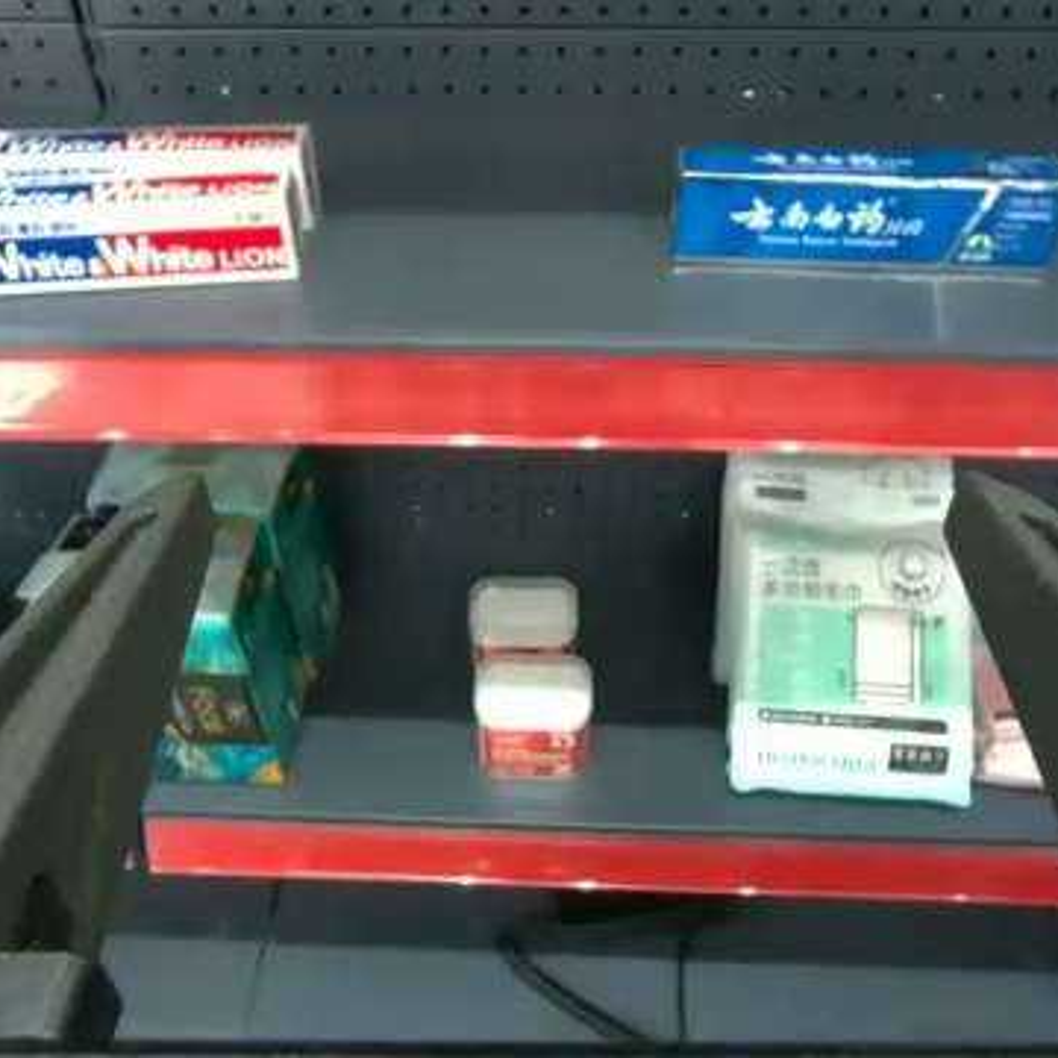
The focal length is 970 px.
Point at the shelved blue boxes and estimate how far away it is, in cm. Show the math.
Pixel: (877, 213)
Endpoints: (872, 267), (877, 150)
Size in the image = √((877 - 872)² + (267 - 150)²) = 117 px
True size ≈ 5.4 cm
Depth = focal length · true size / size in the image = 970 · 5.4 / 117 = 44.8 cm
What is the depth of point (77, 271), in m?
0.462
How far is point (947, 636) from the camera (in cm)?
71.8
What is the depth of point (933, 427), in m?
0.415
